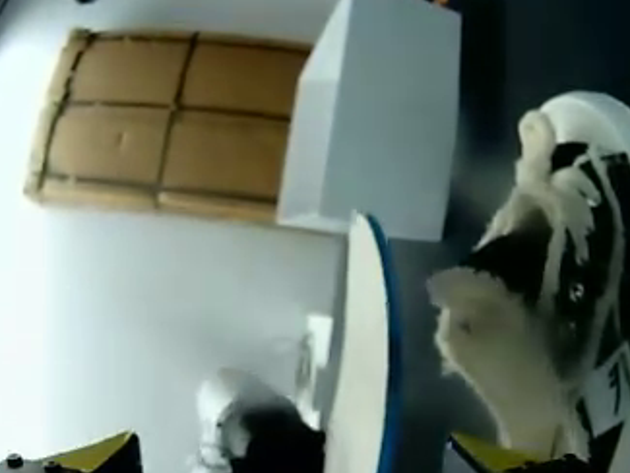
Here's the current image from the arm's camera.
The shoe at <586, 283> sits 147 mm from the camera.
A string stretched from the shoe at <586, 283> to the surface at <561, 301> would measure 19 mm.
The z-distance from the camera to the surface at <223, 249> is 1605 mm.
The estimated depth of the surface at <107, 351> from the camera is 1450 mm.
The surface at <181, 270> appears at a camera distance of 1563 mm.
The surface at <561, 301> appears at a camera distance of 143 mm.
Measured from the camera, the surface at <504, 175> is 338 mm away.
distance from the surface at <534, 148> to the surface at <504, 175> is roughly 159 mm
